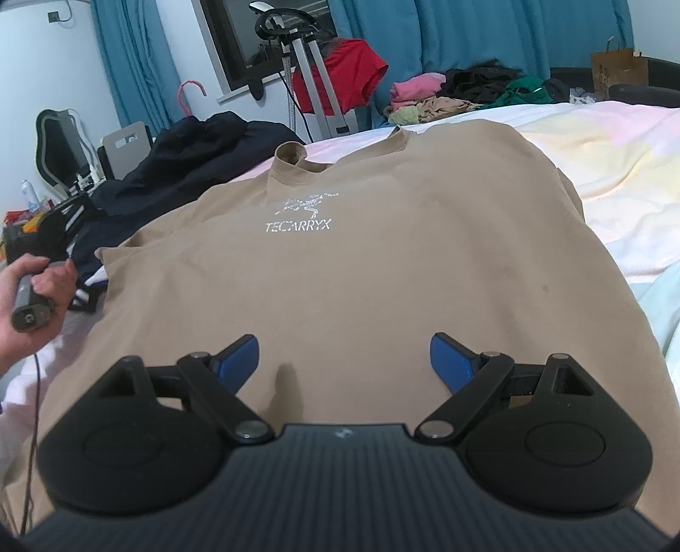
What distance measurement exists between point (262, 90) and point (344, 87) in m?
0.84

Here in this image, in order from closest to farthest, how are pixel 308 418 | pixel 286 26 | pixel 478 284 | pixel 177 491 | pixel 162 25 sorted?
pixel 177 491 → pixel 308 418 → pixel 478 284 → pixel 286 26 → pixel 162 25

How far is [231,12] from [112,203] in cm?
187.1

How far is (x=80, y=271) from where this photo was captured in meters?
0.43

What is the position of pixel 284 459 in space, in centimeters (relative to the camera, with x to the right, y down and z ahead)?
(-1.1, 3.5, 4.9)

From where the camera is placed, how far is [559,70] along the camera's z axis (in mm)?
1065

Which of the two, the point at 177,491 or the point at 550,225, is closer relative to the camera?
the point at 177,491

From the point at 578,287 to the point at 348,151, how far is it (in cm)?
37.8

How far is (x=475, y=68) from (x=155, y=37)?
2106 mm

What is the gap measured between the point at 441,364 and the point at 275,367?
0.09m

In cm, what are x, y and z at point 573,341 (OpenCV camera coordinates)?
(11.1, 3.7, 12.2)

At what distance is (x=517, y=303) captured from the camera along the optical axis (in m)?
0.16

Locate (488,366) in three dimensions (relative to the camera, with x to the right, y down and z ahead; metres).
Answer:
(0.042, 0.029, 0.083)

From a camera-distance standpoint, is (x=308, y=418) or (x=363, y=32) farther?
(x=363, y=32)

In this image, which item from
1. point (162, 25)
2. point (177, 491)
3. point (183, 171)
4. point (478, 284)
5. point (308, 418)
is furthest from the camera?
point (162, 25)

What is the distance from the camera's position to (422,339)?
14.7cm

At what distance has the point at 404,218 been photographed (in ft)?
0.77

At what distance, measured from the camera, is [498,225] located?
200mm

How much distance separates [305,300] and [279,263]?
0.04 metres

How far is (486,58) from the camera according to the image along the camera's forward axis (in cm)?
115.7

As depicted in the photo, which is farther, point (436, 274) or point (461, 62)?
point (461, 62)

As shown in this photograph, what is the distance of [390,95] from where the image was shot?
4.122ft

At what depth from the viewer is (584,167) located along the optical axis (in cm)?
23.8
